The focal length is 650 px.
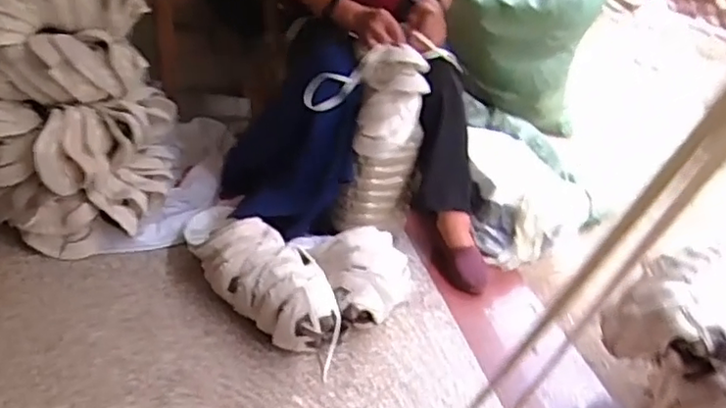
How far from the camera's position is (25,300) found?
1.22 meters

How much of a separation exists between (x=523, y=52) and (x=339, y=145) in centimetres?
110.0

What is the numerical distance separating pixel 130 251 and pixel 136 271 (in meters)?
0.06

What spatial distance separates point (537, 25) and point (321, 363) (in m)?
1.45

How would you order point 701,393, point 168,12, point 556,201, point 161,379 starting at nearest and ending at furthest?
point 701,393 → point 161,379 → point 556,201 → point 168,12

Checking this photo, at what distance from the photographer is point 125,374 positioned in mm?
1101

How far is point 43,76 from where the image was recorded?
1.29 m

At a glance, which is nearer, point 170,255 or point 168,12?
point 170,255

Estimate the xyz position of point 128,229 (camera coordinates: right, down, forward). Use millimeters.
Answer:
(-496, 53, 1372)

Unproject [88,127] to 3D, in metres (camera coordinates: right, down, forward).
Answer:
(-0.565, -0.156, 1.335)

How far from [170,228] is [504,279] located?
75.8cm

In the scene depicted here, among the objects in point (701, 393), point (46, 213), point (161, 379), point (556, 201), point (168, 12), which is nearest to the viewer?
point (701, 393)

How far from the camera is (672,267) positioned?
1.09 metres

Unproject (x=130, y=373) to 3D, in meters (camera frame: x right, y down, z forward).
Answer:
(-0.396, 0.288, 1.104)

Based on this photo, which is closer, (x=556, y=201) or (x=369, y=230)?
(x=369, y=230)

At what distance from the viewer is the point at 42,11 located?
127.5cm

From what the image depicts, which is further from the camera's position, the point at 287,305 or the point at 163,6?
the point at 163,6

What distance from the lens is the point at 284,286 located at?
1138mm

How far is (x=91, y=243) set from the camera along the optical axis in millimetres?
1352

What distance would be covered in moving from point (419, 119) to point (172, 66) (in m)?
0.90

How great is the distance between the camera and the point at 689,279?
102.2 cm

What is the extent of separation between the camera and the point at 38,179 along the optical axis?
128.4cm

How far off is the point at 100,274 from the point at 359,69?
0.67 m
